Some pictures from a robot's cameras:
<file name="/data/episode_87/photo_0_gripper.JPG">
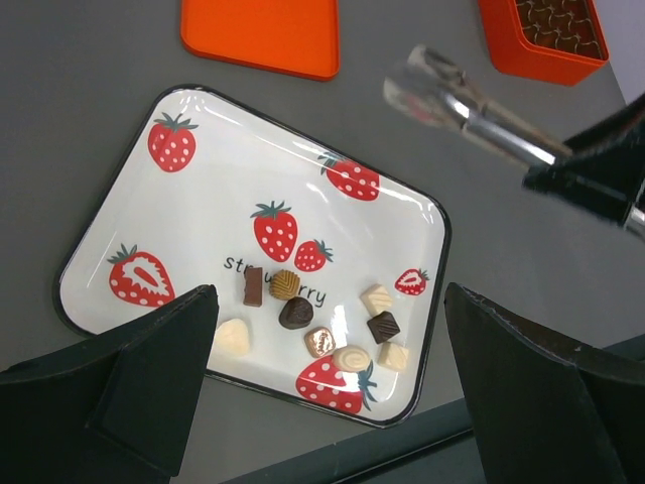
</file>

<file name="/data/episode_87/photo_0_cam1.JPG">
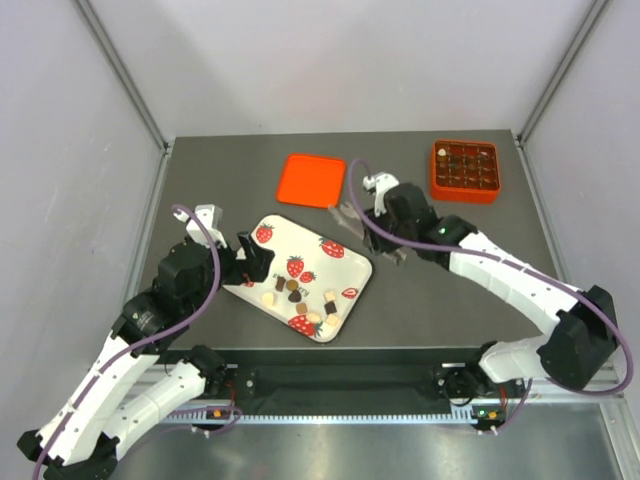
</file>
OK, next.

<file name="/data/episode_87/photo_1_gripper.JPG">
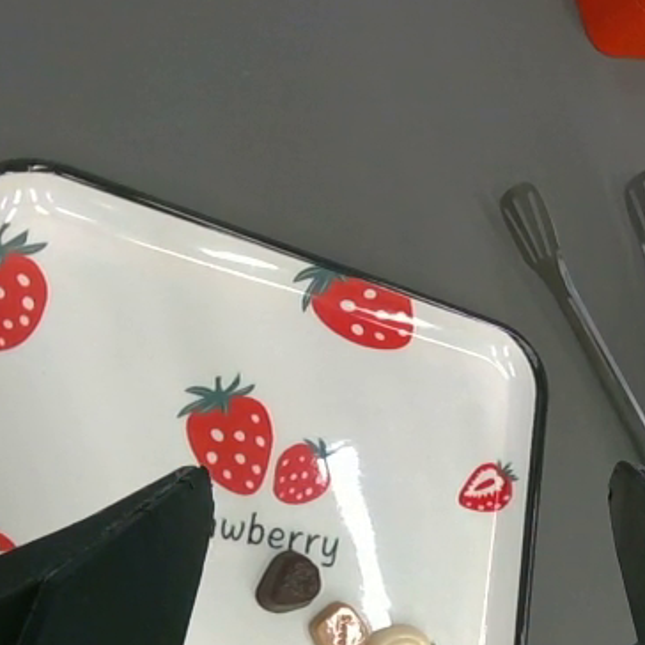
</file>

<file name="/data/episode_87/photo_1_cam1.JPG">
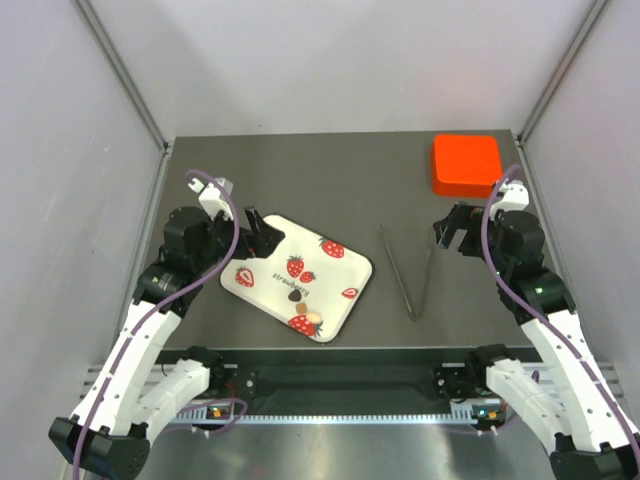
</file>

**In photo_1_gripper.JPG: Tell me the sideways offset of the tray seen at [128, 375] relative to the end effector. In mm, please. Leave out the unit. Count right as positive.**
-145

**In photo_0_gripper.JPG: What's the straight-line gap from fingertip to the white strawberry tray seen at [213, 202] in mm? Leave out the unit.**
275

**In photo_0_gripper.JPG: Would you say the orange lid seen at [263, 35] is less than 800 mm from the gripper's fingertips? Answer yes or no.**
Yes.

